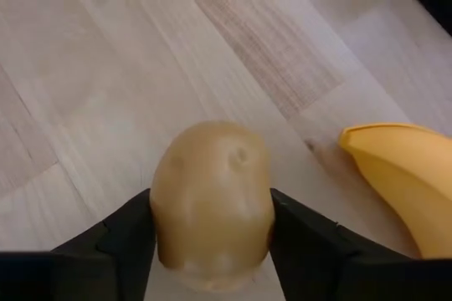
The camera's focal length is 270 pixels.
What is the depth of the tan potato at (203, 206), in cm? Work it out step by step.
Real size ≈ 3.7 cm
Edge pixels: (152, 211), (271, 201)
Apparent size = √((271 − 152)² + (211 − 201)²) = 119 px
Distance from the camera = focal length × real size / apparent size = 270 × 3.7 / 119 = 8.4 cm
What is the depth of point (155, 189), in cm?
8.6
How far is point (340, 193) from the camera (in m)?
0.116
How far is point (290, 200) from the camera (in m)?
0.092
